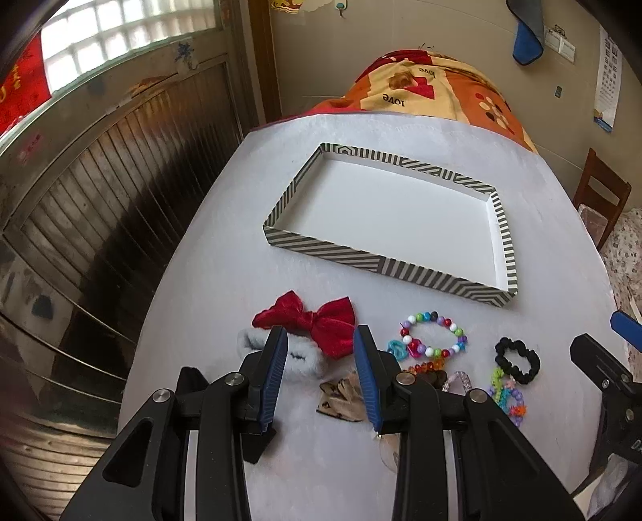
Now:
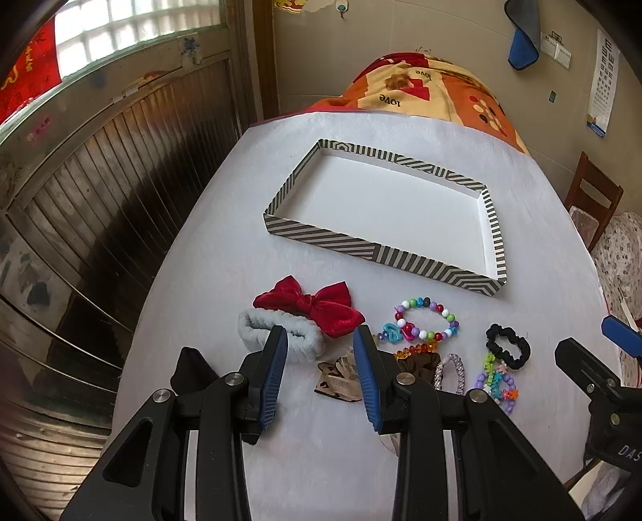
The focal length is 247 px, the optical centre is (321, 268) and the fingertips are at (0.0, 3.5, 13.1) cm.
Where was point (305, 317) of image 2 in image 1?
[306, 336]
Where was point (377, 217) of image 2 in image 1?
[383, 225]
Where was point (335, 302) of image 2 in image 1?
[337, 320]
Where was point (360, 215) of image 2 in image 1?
[365, 224]
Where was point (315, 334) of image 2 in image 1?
[315, 356]
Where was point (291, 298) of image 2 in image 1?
[291, 316]
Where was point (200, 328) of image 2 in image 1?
[200, 346]
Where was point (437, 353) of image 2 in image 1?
[443, 371]
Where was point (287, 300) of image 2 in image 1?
[288, 318]
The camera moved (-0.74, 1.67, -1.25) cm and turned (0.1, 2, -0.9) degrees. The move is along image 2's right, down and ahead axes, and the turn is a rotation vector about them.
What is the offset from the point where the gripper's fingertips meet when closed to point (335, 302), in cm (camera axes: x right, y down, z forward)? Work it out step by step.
Match in image 1: (337, 320)
Lens distortion: small
With the camera's turn undone = (337, 320) rotated by (-0.1, -2, 0.9) degrees = (328, 321)
Parallax in y = 321 − 302 = 19 px
Pixels from centre = 321 − 268 = 53 px
Depth = (focal length × move down − pixels from centre × move ahead) / parallax = (247 × 1.67 − 53 × (-1.25)) / 19 = (412.49 − (-66.25)) / 19 = 478.74 / 19 = 25.2 cm
Right of the camera = (x − centre x) × depth / focal length = (335 − 321) × 25.2 / 247 = 1.4 cm
Down from the camera = (y − centre y) × depth / focal length = (302 − 268) × 25.2 / 247 = 3.5 cm
From the fingertips = (right, down, depth) − fingertips = (1.4, 3.5, 25.2) − (0.0, 3.5, 13.1) = (1.4, 0.0, 12.1) cm
Between the fingers? no
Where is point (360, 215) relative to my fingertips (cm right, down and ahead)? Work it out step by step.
Match in image 1: (365, 224)
Lens distortion: small
With the camera's turn undone = (365, 224) rotated by (-0.1, -2, 0.9) degrees = (357, 225)
Parallax in y = 225 − 215 = 10 px
Pixels from centre = 225 − 268 = -43 px
Depth = (focal length × move down − pixels from centre × move ahead) / parallax = (247 × 1.67 − (-43) × (-1.25)) / 10 = (412.49 − 53.75) / 10 = 358.74 / 10 = 35.9 cm
Right of the camera ≈ 5.9 cm
Down from the camera ≈ -7.9 cm
From the fingertips = (right, down, depth) − fingertips = (5.9, -7.9, 35.9) − (0.0, 3.5, 13.1) = (5.9, -11.4, 22.8) cm
Between the fingers? no
